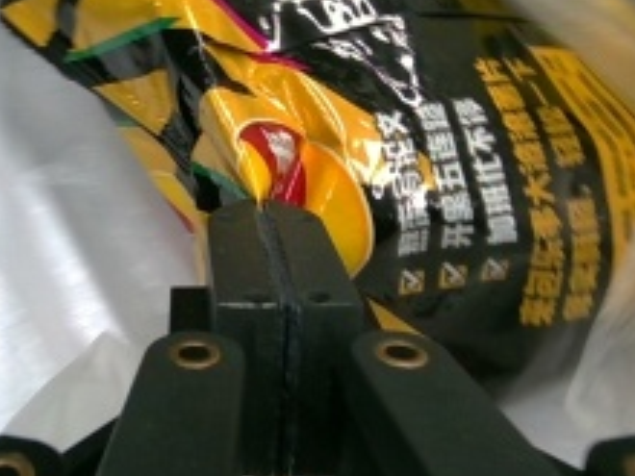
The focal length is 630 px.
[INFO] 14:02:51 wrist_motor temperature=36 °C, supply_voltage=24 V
### the depth at the spot at (108, 12)? I need it in mm. No need to be exact.
About 129 millimeters.

### I want to know how far the spot at (440, 272) is from the black-and-yellow snack packet at (399, 139). I need it in mm. No need to be exact.
About 31 millimeters.

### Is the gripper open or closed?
The gripper appears to be closed, with its jaws together.

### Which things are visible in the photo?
A gripper, a printed packet and whitish plastic-like material

### Is the camera closer to the spot at (21, 139) than to the black-and-yellow snack packet at (399, 139)? Reply YES or NO.
NO.

### Check if the spot at (440, 272) is closer to camera than the spot at (33, 367). Reply YES or NO.
YES.

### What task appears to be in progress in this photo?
Grasping or handling a packet

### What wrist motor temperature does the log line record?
36 °C

